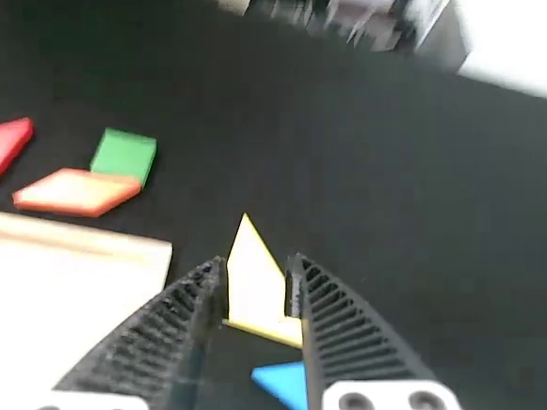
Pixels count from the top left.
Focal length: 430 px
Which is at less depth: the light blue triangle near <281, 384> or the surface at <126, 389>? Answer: surface at <126, 389>
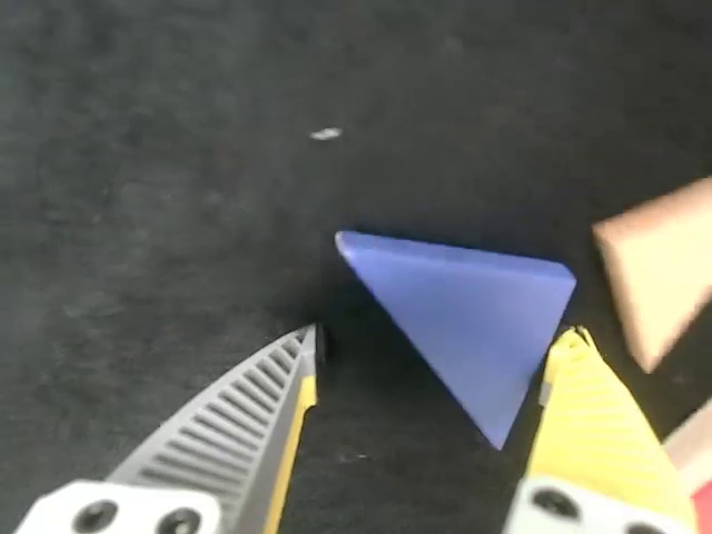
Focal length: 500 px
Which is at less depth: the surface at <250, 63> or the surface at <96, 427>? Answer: surface at <250, 63>
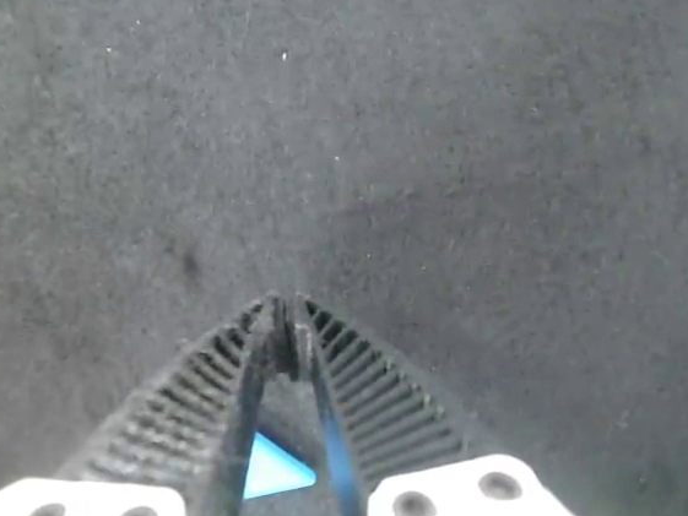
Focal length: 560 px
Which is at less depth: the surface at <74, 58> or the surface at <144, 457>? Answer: surface at <144, 457>
